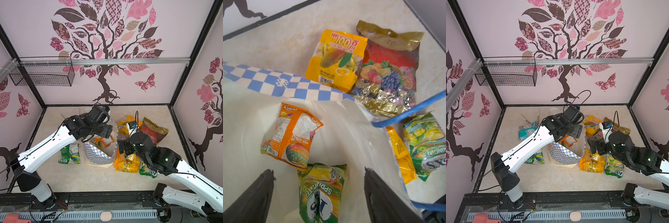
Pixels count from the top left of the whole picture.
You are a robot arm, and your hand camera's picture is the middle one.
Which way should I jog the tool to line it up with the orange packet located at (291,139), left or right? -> left
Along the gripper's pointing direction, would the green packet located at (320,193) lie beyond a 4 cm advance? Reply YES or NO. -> YES
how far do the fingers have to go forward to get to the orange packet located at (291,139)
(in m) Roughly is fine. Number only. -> 0.18
